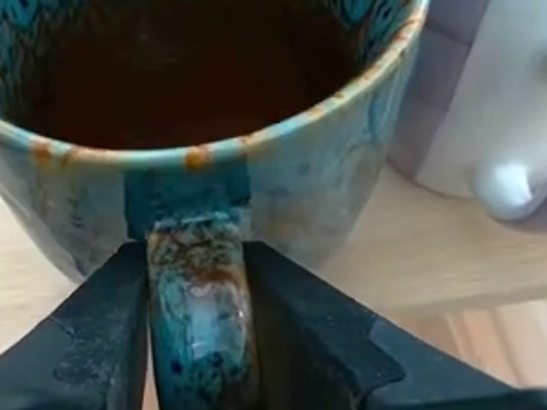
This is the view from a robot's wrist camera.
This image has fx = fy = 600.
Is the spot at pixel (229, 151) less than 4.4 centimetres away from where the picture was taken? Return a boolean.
False
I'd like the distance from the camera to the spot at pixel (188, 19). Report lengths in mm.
172 millimetres
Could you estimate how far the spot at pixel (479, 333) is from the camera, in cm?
35.2 centimetres
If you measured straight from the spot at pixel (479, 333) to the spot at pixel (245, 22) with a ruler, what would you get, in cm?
24.6 centimetres
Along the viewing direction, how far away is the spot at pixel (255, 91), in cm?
17.9 centimetres
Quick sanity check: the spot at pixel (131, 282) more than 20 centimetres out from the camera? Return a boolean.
False
